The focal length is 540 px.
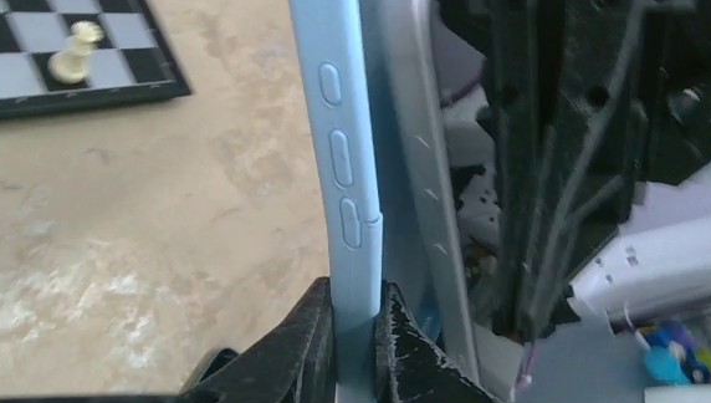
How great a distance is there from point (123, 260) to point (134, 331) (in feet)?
0.182

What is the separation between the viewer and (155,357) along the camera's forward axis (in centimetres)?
40.7

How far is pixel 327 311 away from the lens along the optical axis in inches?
4.67

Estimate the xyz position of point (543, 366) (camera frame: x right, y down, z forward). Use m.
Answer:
(0.248, 0.216, 0.686)

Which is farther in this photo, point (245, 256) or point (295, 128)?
point (295, 128)

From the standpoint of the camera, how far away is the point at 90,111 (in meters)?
0.452

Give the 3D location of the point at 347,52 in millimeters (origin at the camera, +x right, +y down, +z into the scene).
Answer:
(-1, -26, 94)

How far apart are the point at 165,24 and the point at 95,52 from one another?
104mm

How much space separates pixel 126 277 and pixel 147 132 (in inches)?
5.26

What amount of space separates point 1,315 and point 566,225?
1.174 feet

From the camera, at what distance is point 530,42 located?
0.180 m

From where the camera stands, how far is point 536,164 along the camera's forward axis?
6.83 inches

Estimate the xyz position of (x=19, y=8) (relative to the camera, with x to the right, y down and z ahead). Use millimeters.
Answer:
(-261, -151, 427)

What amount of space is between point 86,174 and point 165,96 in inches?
3.85

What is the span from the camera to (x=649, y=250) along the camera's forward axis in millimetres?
468

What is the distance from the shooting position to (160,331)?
1.365 ft

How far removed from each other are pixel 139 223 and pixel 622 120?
0.374 metres

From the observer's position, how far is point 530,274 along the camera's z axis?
16.1 centimetres

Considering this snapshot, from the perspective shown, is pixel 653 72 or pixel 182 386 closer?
pixel 653 72

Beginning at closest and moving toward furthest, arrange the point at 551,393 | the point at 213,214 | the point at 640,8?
the point at 640,8 < the point at 213,214 < the point at 551,393

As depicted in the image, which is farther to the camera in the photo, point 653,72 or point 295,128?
point 295,128

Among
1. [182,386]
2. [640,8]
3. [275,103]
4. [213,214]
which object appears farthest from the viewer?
[275,103]

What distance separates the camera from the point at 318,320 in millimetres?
112
